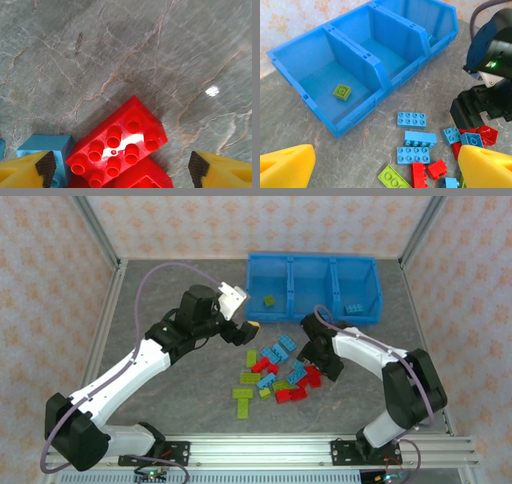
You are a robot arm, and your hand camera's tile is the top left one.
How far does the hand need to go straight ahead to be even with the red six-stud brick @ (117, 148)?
1.0 cm.
